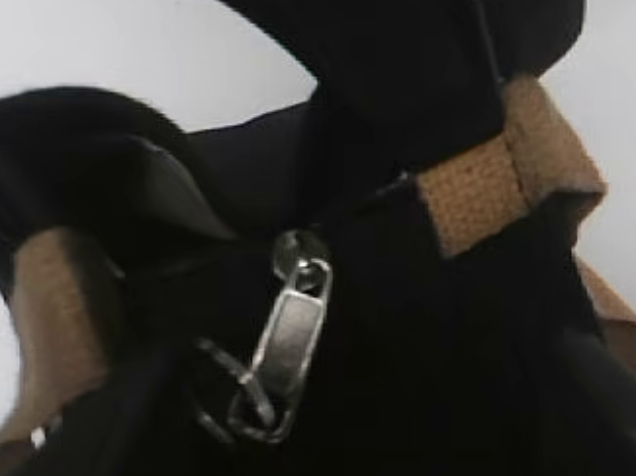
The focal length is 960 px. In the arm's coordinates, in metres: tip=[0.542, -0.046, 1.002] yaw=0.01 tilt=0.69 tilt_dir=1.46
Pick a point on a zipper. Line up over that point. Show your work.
Zipper: at (288, 333)
Spot straight below the gripper: (349, 429)
Offset right in the picture ≈ -0.010 m
Offset up in the picture ≈ 0.014 m
Picture right, in the arm's axes = (cos(yaw), sin(yaw)) = (cos(0.01), sin(0.01)) = (1.000, 0.010)
Picture up, in the arm's axes = (-sin(yaw), cos(yaw)) = (-0.010, 1.000)
Move = offset right * picture right + offset up * picture up = -0.010 * (1.000, 0.010) + 0.014 * (-0.010, 1.000) = (-0.010, 0.014) m
Goal = tip + move = (0.542, -0.046) + (-0.010, 0.014) = (0.532, -0.032) m
Distance to move = sqrt((-0.010)^2 + 0.014^2) = 0.017 m
Lined up before the move (within 0.02 m)? 0.017 < 0.02, so yes
